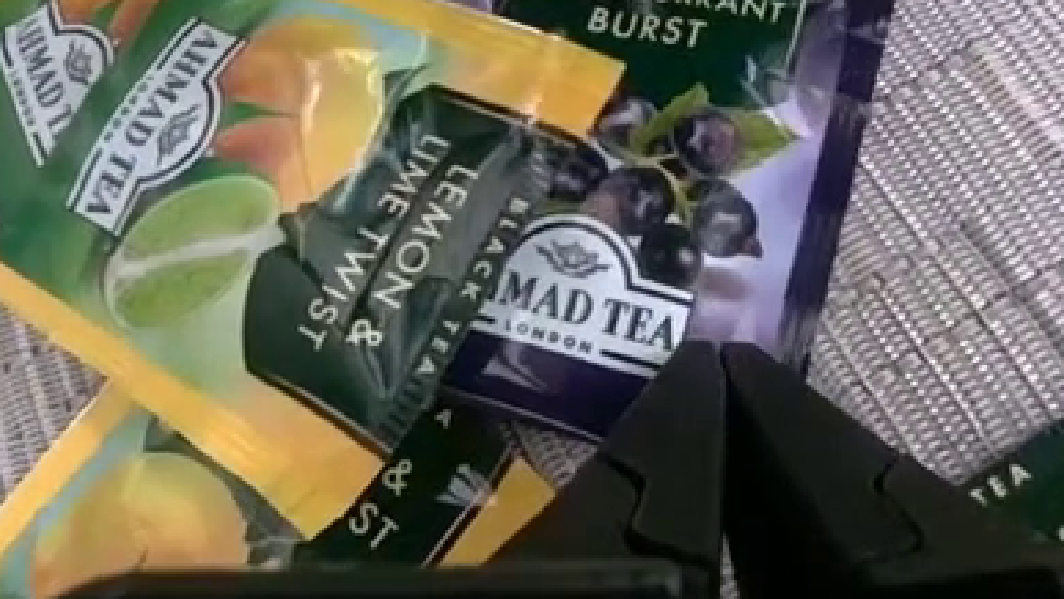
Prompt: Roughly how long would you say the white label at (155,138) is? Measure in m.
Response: ~0.032 metres

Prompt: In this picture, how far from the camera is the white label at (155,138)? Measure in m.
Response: ~0.121 metres

